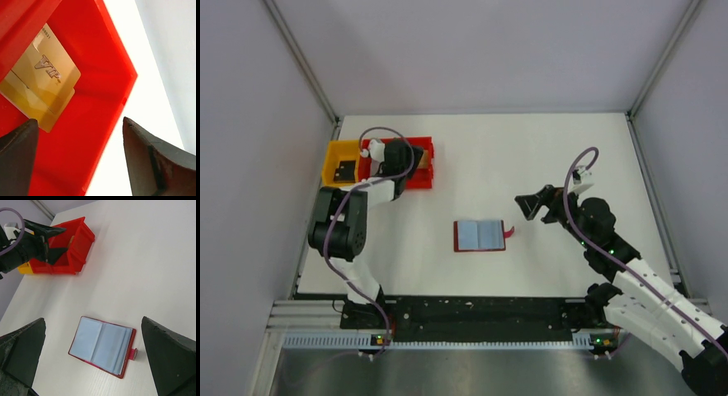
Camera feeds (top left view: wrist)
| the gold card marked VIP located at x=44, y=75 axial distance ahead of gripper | 2.2 inches. |
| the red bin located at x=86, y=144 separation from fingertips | 1.4 inches. |
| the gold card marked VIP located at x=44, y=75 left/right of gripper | Left. |
